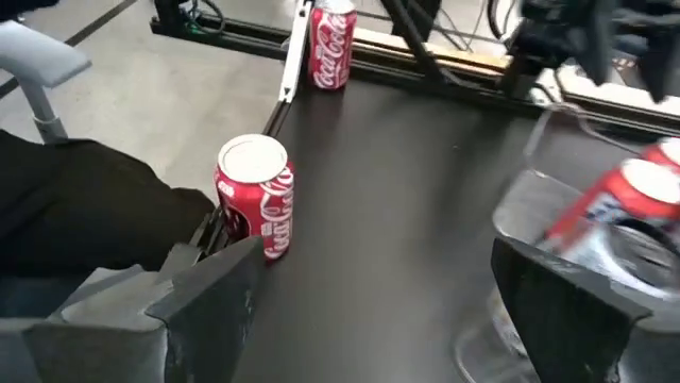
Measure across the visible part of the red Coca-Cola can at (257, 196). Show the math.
Real size ≈ 6.1 cm
Opposite edges: (218, 195), (292, 198)
Size in the image = sqrt((292 - 218)^2 + (198 - 195)^2) = 74 px
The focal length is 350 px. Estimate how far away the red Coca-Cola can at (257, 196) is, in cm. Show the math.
Depth = focal length * real size / size in the image = 350 * 6.1 / 74 = 28.9 cm
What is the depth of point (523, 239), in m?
0.422
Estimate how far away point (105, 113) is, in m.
1.641
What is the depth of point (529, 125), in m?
0.580
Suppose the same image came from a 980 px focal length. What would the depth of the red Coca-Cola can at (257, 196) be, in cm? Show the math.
Depth = focal length * real size / size in the image = 980 * 6.1 / 74 = 80.8 cm
